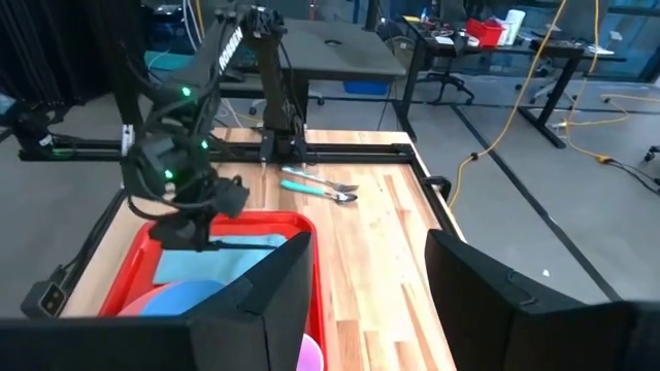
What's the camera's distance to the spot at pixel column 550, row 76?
12 feet
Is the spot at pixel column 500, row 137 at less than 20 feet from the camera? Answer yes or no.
yes
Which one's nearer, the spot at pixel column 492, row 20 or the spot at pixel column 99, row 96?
the spot at pixel column 492, row 20
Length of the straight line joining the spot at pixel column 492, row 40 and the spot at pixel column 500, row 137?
3 feet
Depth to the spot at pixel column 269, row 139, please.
3 feet
